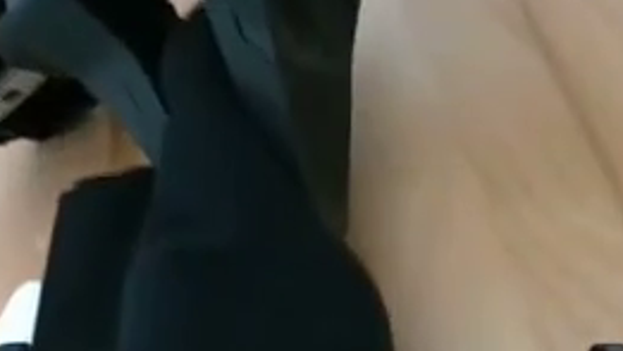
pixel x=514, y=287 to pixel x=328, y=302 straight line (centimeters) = 4
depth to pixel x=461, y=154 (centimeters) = 19
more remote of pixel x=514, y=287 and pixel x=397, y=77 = pixel x=397, y=77
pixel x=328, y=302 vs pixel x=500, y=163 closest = pixel x=328, y=302
